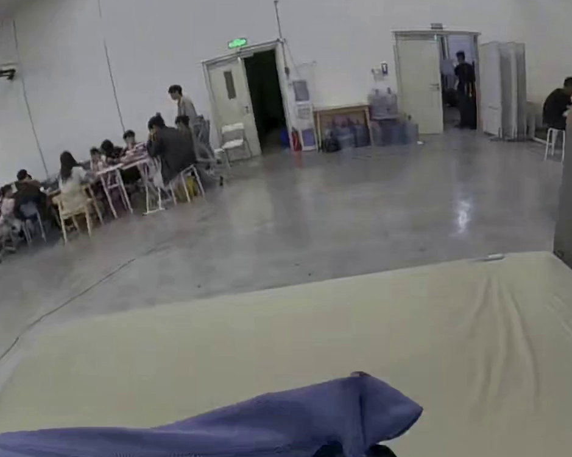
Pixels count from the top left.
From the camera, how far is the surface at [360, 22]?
569.8cm

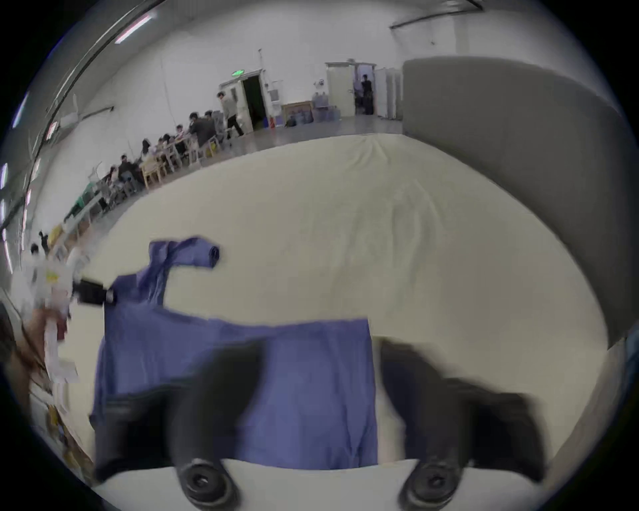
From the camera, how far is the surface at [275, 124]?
514.5cm

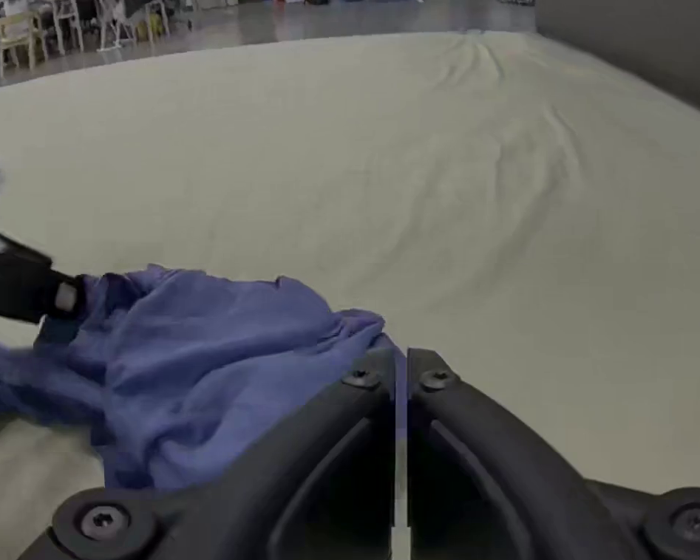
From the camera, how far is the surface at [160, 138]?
61.9cm

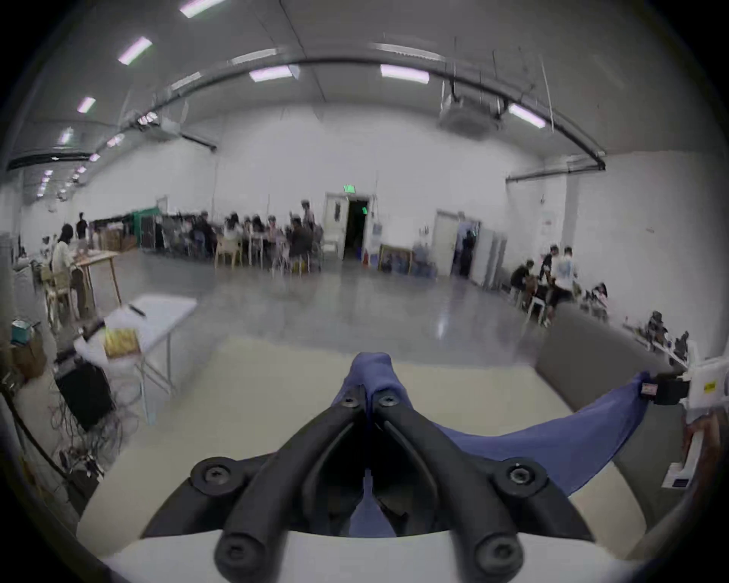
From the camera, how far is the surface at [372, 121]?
545.9cm

